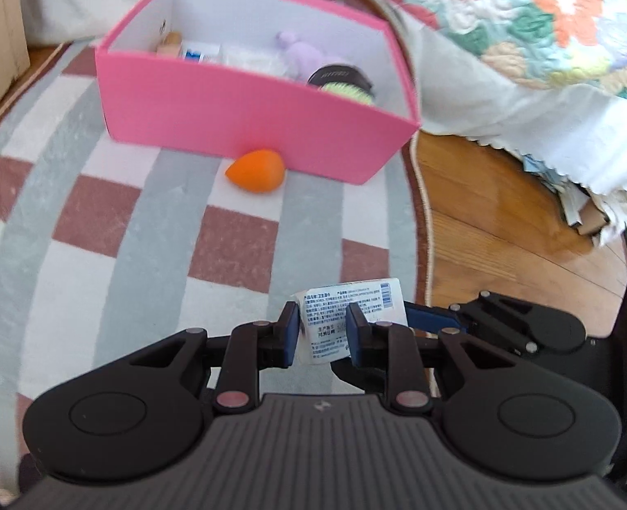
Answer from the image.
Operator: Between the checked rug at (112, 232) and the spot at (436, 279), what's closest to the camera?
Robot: The checked rug at (112, 232).
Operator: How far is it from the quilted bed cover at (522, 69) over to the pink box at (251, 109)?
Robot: 36.2 centimeters.
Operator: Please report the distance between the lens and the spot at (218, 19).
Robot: 29.4 centimeters.
